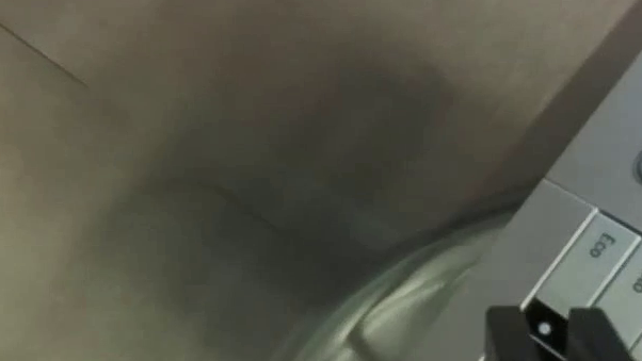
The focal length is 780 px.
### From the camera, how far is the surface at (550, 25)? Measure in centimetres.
I'd say 75.1 cm.

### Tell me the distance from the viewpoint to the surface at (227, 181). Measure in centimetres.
Looks like 88.4 cm.

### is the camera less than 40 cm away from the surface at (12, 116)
no

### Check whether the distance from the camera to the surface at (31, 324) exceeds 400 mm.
yes

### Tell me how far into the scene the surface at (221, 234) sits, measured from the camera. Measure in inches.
Roughly 34.4 in from the viewpoint.

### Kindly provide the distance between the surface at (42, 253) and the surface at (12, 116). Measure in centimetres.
approx 14.9 cm

